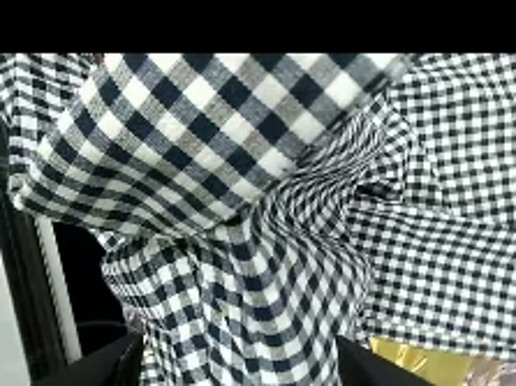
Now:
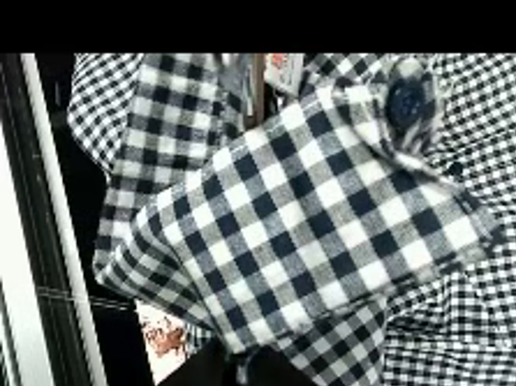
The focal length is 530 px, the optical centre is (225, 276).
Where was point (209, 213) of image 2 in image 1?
moved
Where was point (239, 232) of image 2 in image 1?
moved
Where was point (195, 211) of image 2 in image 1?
moved
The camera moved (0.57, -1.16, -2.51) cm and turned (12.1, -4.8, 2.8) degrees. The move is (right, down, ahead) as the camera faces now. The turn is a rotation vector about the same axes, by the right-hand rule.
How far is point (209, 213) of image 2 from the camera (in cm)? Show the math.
Match in image 1: it moved, so can't triangulate
Depth by eye ≈ 8.9 cm
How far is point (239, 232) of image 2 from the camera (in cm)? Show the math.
Match in image 1: it moved, so can't triangulate
Depth by eye ≈ 8.8 cm
